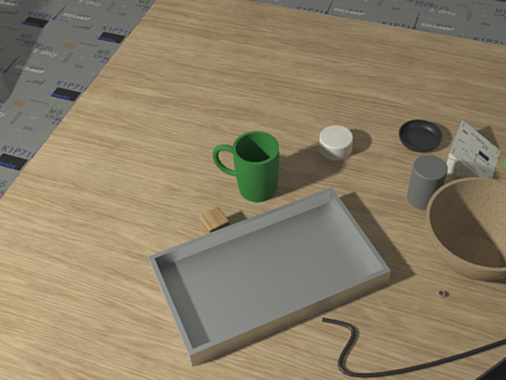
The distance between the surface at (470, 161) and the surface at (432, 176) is 12.0 cm.
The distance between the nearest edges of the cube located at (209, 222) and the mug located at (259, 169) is 5.3 cm.
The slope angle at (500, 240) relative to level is 55 degrees.
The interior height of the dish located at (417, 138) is 1.2 cm.
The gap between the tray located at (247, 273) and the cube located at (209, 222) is 0.4 cm.
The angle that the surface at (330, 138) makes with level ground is 0 degrees.
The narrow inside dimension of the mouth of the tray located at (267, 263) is 15.6 cm.
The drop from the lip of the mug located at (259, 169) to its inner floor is 9.1 cm.
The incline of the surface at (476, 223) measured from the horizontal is 56 degrees.
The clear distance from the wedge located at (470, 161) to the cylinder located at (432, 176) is 4.5 cm.
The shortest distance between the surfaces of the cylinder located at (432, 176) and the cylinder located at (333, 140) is 11.7 cm.
